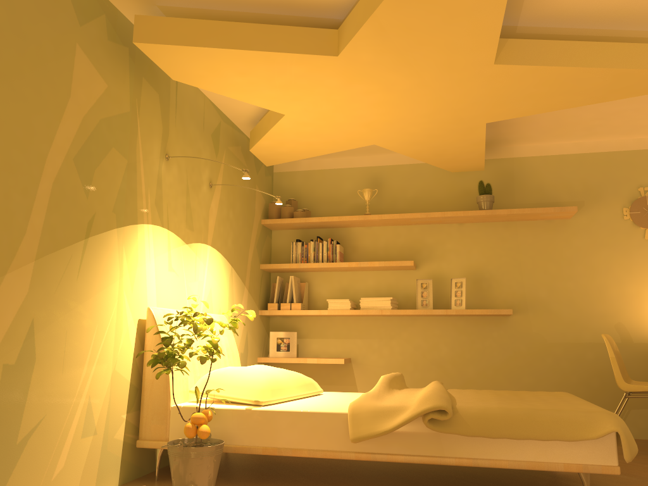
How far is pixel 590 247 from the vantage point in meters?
4.60

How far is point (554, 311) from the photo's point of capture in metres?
4.58

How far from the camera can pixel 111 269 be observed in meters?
2.77

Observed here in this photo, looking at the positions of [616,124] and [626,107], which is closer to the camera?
[626,107]

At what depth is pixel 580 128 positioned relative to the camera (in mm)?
4468

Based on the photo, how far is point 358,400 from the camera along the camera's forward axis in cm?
270

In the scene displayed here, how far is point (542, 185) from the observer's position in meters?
4.77

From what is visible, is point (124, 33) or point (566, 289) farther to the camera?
point (566, 289)

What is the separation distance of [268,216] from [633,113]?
9.88 ft

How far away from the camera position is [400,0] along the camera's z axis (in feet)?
7.87

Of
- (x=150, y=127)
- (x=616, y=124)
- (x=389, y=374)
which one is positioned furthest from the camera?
(x=616, y=124)

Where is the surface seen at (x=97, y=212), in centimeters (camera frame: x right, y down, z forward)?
(-108, -15, 268)

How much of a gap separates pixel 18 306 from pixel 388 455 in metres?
1.71

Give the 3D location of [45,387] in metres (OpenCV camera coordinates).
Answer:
(-1.15, 0.59, 2.31)

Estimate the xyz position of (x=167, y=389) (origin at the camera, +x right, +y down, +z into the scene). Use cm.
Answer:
(-81, 76, 291)

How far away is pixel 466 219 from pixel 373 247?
2.76 ft

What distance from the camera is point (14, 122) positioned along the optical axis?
86.2 inches

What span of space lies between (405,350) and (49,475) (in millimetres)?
3083

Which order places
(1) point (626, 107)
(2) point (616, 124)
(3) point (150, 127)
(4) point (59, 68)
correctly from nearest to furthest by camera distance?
(4) point (59, 68)
(3) point (150, 127)
(1) point (626, 107)
(2) point (616, 124)

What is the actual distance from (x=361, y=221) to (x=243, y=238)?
102 centimetres

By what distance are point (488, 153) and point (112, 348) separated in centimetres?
353

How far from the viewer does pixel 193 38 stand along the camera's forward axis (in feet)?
9.17
